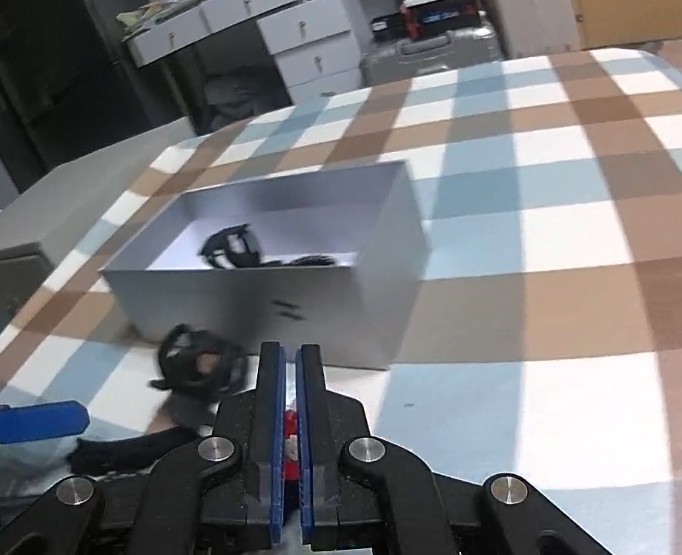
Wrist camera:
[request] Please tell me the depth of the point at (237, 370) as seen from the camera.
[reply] 9.0 in.
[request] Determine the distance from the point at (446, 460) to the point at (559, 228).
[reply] 6.3 in.
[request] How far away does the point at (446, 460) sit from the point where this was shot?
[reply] 6.8 in.
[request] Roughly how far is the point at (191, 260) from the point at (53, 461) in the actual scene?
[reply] 7.3 in.
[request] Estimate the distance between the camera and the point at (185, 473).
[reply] 2.8 in.
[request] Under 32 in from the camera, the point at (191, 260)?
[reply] Yes.
